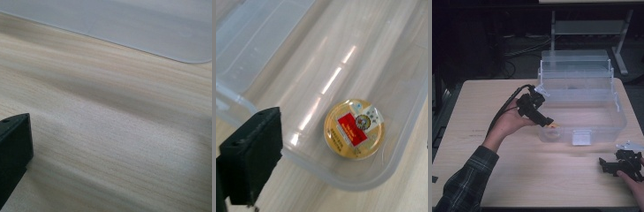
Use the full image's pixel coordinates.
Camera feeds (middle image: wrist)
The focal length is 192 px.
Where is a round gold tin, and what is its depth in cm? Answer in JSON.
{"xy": [354, 129], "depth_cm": 21.7}
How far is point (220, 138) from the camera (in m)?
0.250
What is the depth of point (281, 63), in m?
0.284
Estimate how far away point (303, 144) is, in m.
0.242
